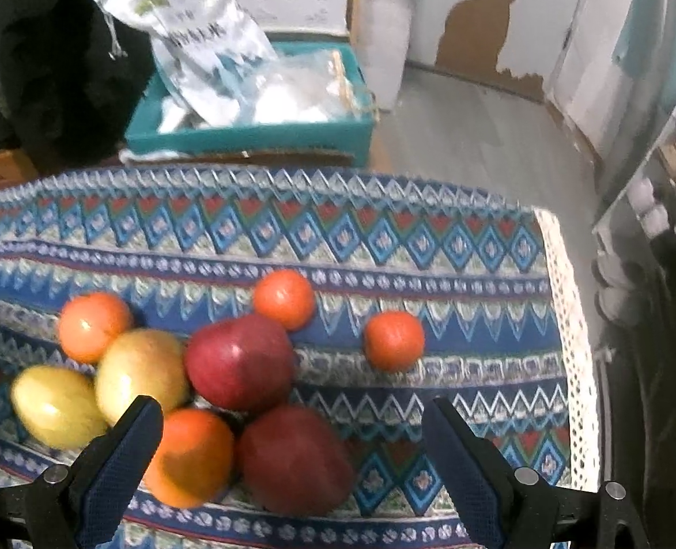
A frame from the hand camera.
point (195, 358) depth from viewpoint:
21cm
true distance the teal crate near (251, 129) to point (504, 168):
89cm
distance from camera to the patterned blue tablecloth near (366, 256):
32cm
